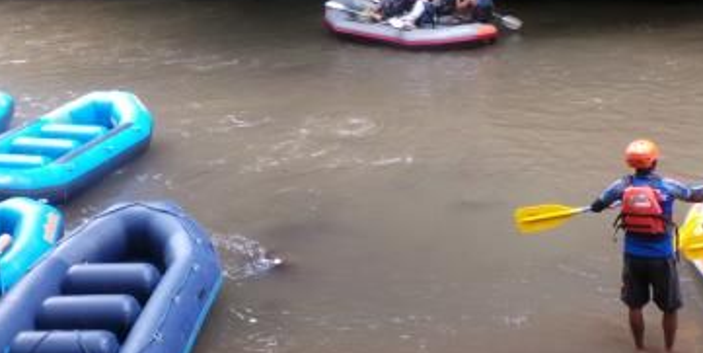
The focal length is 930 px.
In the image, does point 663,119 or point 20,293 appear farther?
point 663,119

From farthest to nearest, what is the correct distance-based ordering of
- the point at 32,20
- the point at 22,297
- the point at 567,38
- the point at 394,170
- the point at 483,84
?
the point at 32,20 > the point at 567,38 > the point at 483,84 > the point at 394,170 > the point at 22,297

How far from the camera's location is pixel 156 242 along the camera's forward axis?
6.16 m

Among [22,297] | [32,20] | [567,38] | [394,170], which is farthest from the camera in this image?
[32,20]

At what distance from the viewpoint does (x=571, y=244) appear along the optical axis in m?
6.72

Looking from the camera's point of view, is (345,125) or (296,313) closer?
(296,313)

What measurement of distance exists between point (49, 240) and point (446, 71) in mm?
6228

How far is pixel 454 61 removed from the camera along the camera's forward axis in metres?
11.9

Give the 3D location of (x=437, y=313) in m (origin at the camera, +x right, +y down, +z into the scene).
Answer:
(0.52, 0.84, 5.94)

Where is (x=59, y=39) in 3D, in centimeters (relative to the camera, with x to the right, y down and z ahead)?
(-473, -220, 1470)

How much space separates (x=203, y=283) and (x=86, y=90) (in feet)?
21.3

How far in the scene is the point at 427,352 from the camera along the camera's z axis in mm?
5535

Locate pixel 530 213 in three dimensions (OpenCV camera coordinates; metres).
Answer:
(1.04, 0.21, 5.60)

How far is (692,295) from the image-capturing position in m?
6.03

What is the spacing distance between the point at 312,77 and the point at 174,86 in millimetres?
1725

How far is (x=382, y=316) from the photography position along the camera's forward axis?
233 inches

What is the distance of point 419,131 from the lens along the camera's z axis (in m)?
9.27

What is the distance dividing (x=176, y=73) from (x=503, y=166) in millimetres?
5477

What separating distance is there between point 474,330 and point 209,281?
163 cm

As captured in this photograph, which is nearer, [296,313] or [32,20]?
[296,313]

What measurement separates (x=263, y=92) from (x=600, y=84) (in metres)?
3.78

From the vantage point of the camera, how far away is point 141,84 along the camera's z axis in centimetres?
1161

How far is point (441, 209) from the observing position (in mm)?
7409
